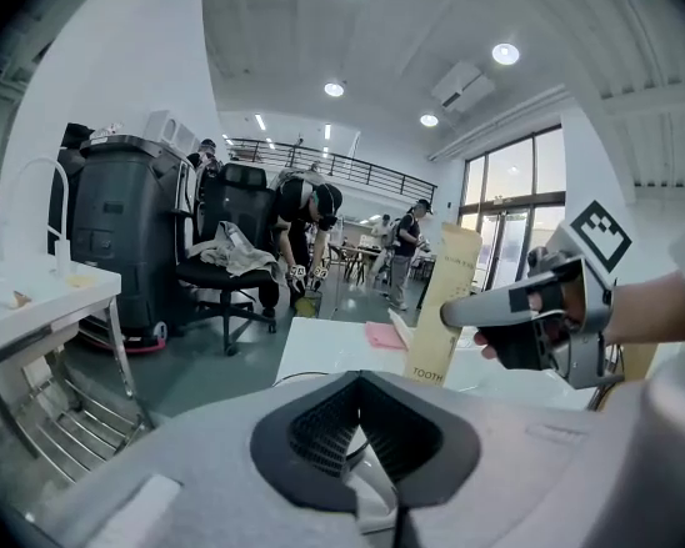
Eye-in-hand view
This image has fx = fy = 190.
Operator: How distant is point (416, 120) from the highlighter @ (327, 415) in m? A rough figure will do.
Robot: I don't see a highlighter.
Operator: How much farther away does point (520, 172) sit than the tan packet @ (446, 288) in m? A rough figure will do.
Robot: ~2.9 m
